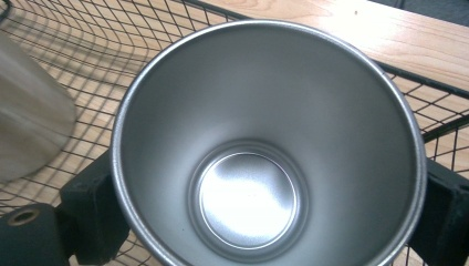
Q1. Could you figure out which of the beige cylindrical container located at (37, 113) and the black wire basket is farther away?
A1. The black wire basket

